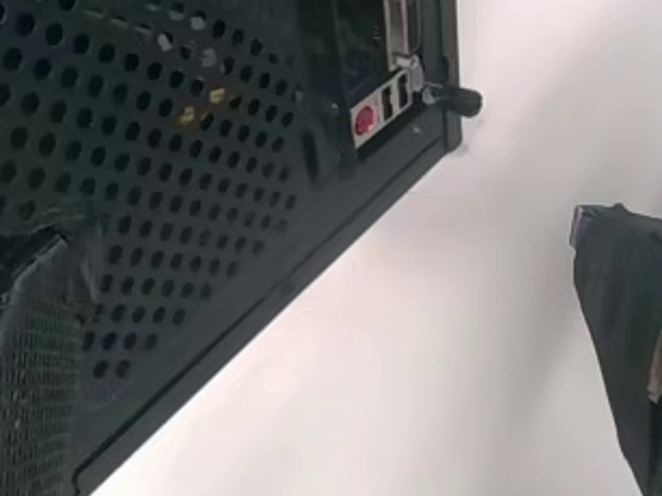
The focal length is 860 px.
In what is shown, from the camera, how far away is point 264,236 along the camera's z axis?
25.0 cm

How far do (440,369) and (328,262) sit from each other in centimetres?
5.4

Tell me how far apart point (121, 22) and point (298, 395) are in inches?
4.83

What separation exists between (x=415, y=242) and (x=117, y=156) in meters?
0.126

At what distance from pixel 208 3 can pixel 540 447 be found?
0.460ft

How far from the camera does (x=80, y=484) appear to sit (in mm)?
223

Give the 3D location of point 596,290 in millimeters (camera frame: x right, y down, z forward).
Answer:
(30, 5, 101)

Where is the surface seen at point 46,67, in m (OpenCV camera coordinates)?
(-0.059, -0.037, 0.170)

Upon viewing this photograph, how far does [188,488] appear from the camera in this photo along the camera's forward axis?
0.235m

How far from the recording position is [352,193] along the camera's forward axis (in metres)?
0.280

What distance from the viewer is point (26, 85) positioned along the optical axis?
6.52 inches

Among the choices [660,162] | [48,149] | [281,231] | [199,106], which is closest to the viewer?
[48,149]

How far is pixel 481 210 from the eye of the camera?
299mm

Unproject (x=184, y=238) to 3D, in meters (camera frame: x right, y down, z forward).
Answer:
(-0.039, -0.003, 0.223)

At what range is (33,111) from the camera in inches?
6.68

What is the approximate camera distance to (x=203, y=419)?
0.251 m

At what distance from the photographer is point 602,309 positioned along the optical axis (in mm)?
99

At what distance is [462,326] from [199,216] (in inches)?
3.54

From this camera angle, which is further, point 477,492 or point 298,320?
point 298,320

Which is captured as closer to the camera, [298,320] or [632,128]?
[298,320]

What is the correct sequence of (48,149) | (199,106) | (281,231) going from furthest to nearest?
(281,231)
(199,106)
(48,149)

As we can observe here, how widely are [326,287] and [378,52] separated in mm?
78

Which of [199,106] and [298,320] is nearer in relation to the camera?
[199,106]
